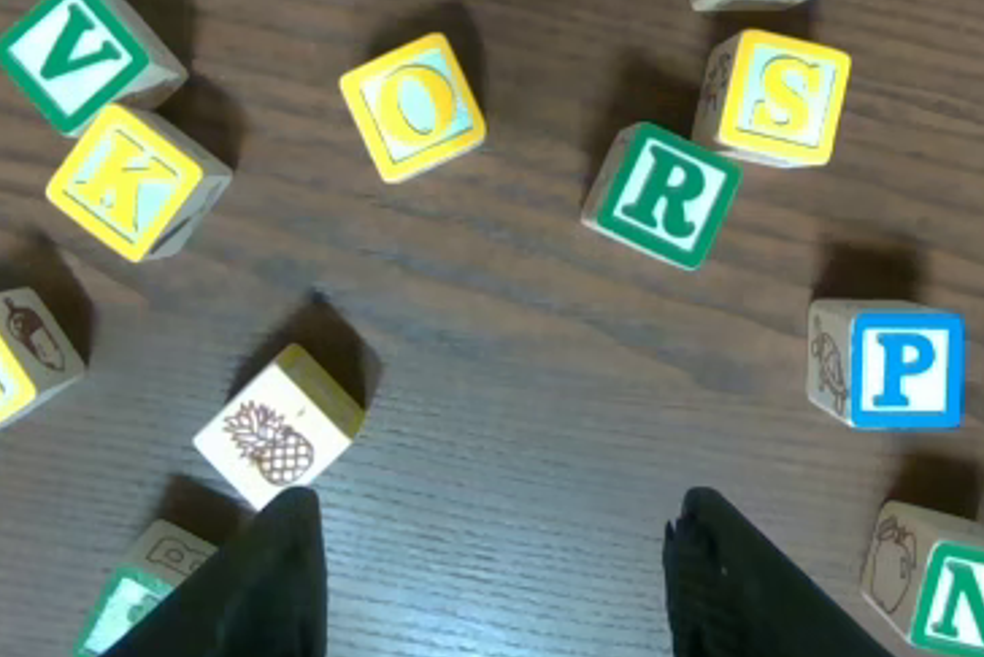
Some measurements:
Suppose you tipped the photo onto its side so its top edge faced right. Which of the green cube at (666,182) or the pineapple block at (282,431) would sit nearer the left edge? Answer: the pineapple block
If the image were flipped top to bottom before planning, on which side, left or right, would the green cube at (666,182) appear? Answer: right
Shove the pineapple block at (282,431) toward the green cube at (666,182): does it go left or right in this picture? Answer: right
